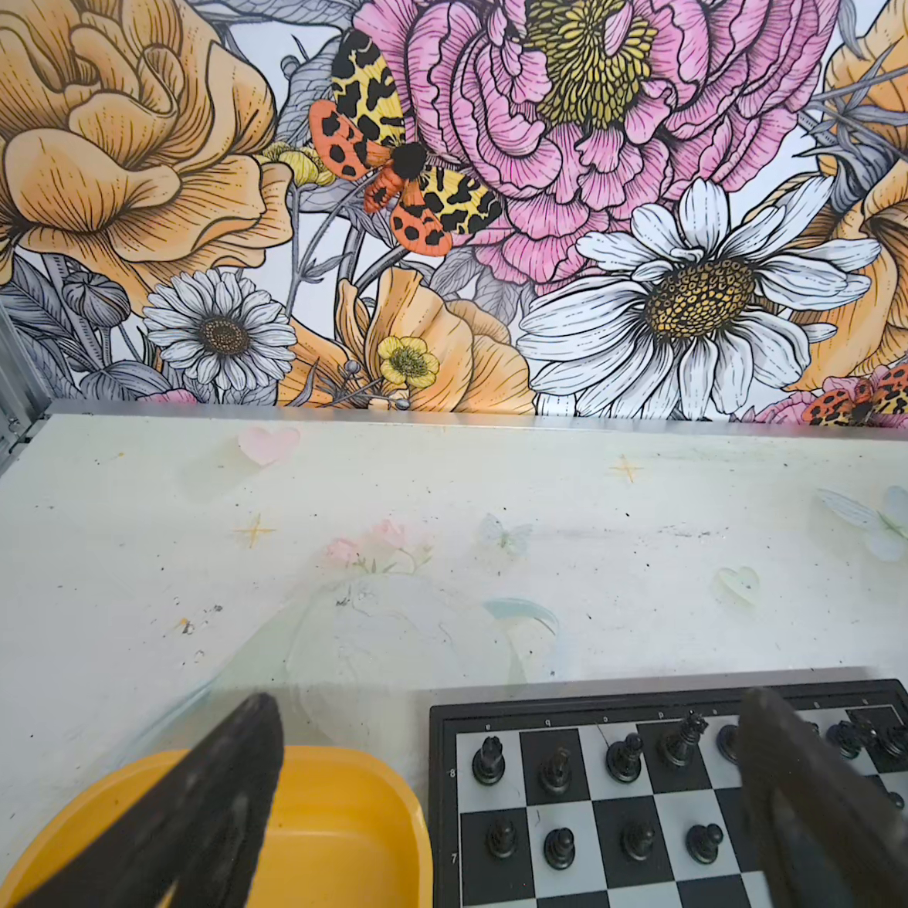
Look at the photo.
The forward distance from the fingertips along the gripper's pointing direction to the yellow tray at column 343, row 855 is 8 cm.
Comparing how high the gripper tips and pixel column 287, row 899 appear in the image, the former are higher.
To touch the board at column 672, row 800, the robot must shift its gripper 9 cm to the right, 21 cm down and 11 cm forward.
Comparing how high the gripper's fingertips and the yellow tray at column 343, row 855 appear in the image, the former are higher.
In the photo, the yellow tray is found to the left of the gripper.
